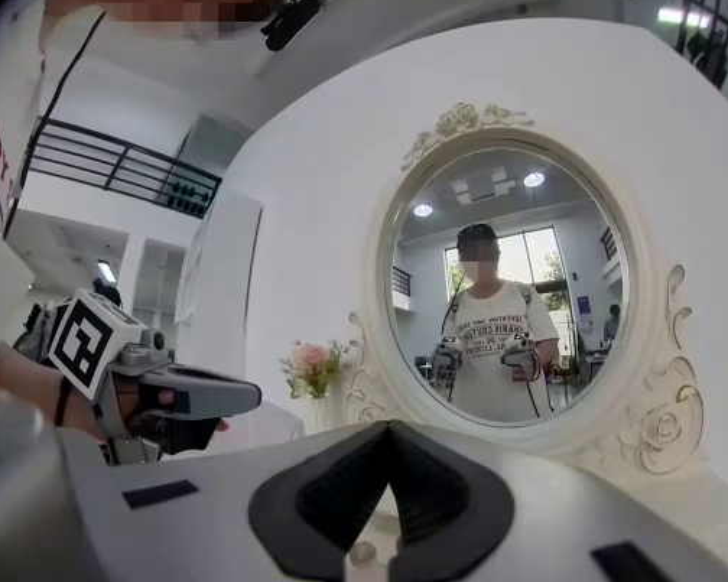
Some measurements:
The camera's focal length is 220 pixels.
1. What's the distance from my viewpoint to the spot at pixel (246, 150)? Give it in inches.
91.1 inches.
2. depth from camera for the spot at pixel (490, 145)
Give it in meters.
0.393 meters.
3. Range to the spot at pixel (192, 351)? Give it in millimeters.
820 millimeters.
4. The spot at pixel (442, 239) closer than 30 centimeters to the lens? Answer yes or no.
No.
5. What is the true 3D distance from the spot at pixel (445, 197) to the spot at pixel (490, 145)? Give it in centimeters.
15.9 centimeters.
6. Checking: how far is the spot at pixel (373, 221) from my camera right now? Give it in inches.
20.2 inches.
